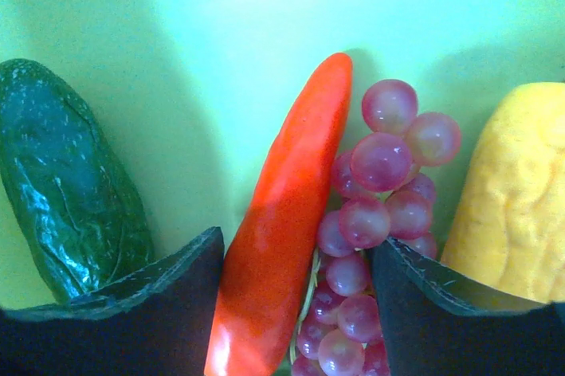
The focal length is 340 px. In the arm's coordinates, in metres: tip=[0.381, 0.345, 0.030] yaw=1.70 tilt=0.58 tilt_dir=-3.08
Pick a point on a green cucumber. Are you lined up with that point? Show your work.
Green cucumber: at (60, 175)
Going straight down, the gripper lands at: (295, 232)
Error right in the image ≈ -0.080 m
Error up in the image ≈ 0.033 m
Image right, in the arm's axes = (cos(yaw), sin(yaw)) = (cos(1.70), sin(1.70)) = (-0.129, 0.992)
Image up, in the arm's axes = (-sin(yaw), cos(yaw)) = (-0.992, -0.129)
Move = error right * image right + error up * image up = -0.080 * (-0.129, 0.992) + 0.033 * (-0.992, -0.129) = (-0.022, -0.084) m
New position = tip + move = (0.381, 0.345) + (-0.022, -0.084) = (0.359, 0.261) m
Length of the move = sqrt((-0.022)^2 + (-0.084)^2) = 0.087 m
Lined up (within 0.02 m)? 0.087 >= 0.02, so no
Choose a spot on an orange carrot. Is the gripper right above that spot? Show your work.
Orange carrot: at (292, 206)
Going straight down, the gripper lands at: (295, 232)
Error right in the image ≈ -0.003 m
Error up in the image ≈ 0.023 m
Image right, in the arm's axes = (cos(yaw), sin(yaw)) = (cos(1.70), sin(1.70)) = (-0.129, 0.992)
Image up, in the arm's axes = (-sin(yaw), cos(yaw)) = (-0.992, -0.129)
Move = error right * image right + error up * image up = -0.003 * (-0.129, 0.992) + 0.023 * (-0.992, -0.129) = (-0.022, -0.006) m
New position = tip + move = (0.381, 0.345) + (-0.022, -0.006) = (0.359, 0.339) m
Length of the move = sqrt((-0.022)^2 + (-0.006)^2) = 0.023 m
Lined up (within 0.02 m)? 0.023 >= 0.02, so no
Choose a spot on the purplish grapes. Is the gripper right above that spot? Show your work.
Purplish grapes: at (378, 215)
Going straight down, the gripper lands at: (295, 232)
Error right in the image ≈ 0.024 m
Error up in the image ≈ 0.022 m
Image right, in the arm's axes = (cos(yaw), sin(yaw)) = (cos(1.70), sin(1.70)) = (-0.129, 0.992)
Image up, in the arm's axes = (-sin(yaw), cos(yaw)) = (-0.992, -0.129)
Move = error right * image right + error up * image up = 0.024 * (-0.129, 0.992) + 0.022 * (-0.992, -0.129) = (-0.025, 0.021) m
New position = tip + move = (0.381, 0.345) + (-0.025, 0.021) = (0.356, 0.366) m
Length of the move = sqrt((-0.025)^2 + 0.021^2) = 0.033 m
Lined up (within 0.02 m)? 0.033 >= 0.02, so no
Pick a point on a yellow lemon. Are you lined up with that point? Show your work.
Yellow lemon: at (539, 199)
Going straight down, the gripper lands at: (295, 232)
Error right in the image ≈ 0.083 m
Error up in the image ≈ 0.025 m
Image right, in the arm's axes = (cos(yaw), sin(yaw)) = (cos(1.70), sin(1.70)) = (-0.129, 0.992)
Image up, in the arm's axes = (-sin(yaw), cos(yaw)) = (-0.992, -0.129)
Move = error right * image right + error up * image up = 0.083 * (-0.129, 0.992) + 0.025 * (-0.992, -0.129) = (-0.036, 0.079) m
New position = tip + move = (0.381, 0.345) + (-0.036, 0.079) = (0.345, 0.424) m
Length of the move = sqrt((-0.036)^2 + 0.079^2) = 0.087 m
Lined up (within 0.02 m)? 0.087 >= 0.02, so no
